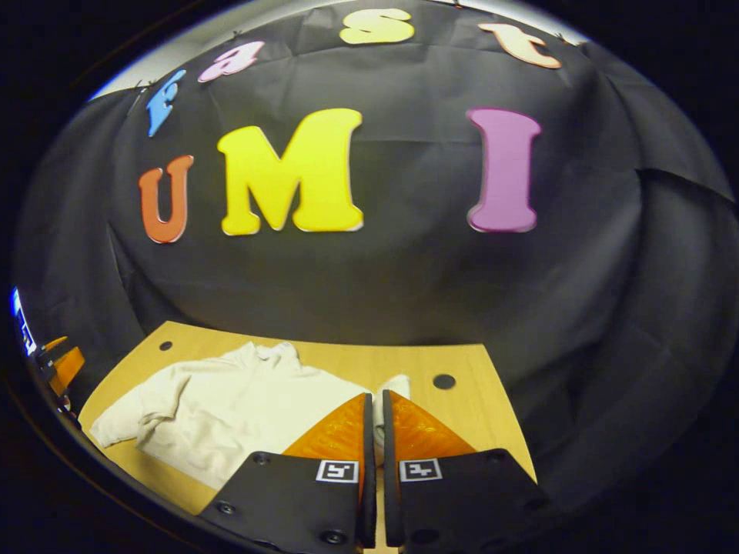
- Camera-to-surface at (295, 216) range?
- 50.5 cm.
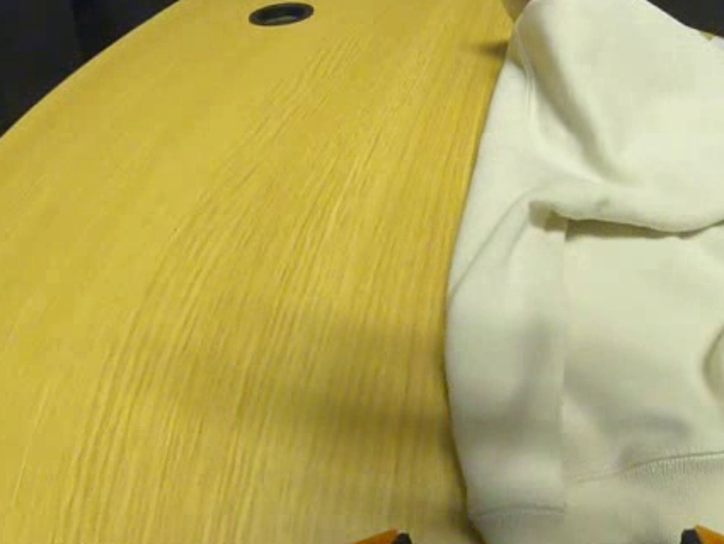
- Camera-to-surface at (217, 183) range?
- 26.2 cm.
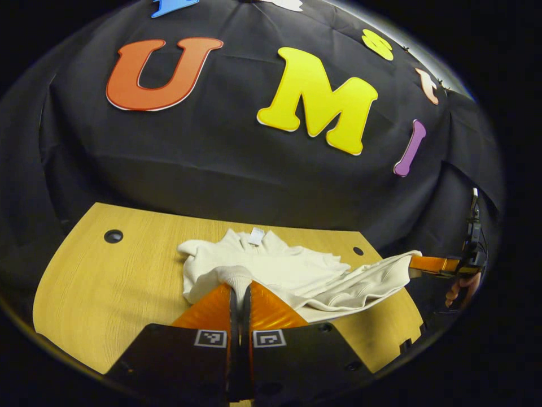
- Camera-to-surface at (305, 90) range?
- 36.8 cm.
